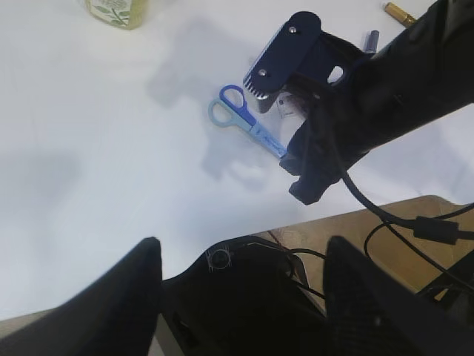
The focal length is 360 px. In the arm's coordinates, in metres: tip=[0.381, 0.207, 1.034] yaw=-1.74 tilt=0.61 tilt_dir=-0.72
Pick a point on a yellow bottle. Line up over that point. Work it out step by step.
Yellow bottle: pixel (124, 14)
Going straight down, the gripper lands at: (151, 230)
Error right in the image ~ -0.037 m
Error up in the image ~ 0.214 m
Image right, in the arm's axes = (cos(yaw), sin(yaw)) = (cos(-1.74), sin(-1.74)) = (-0.168, -0.986)
Image up, in the arm's axes = (-sin(yaw), cos(yaw)) = (0.986, -0.168)
Move = error right * image right + error up * image up = -0.037 * (-0.168, -0.986) + 0.214 * (0.986, -0.168) = (0.217, 0.001) m
Target = tip + move = (0.381, 0.207) + (0.217, 0.001) = (0.598, 0.208) m
Length of the move = sqrt(0.217**2 + 0.001**2) = 0.217 m
Lined up before the move (within 0.02 m)? 0.217 >= 0.02, so no
